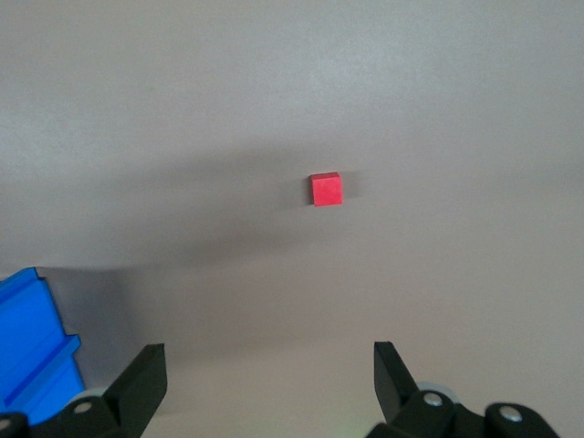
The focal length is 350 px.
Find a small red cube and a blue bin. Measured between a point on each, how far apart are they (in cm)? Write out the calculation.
Small red cube: pixel (327, 186), depth ≈ 43.6 cm
Blue bin: pixel (39, 373), depth ≈ 45.5 cm
Difference in the image plane ≈ 44.3 cm
Depth difference = 45.5 - 43.6 = 1.9 cm
Total distance = √(difference in the image plane² + depth difference²) = √(44.3² + 1.9²) = 44.3 cm
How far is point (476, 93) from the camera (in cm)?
43.5
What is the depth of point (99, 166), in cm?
45.7
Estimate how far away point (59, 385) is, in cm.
49.7
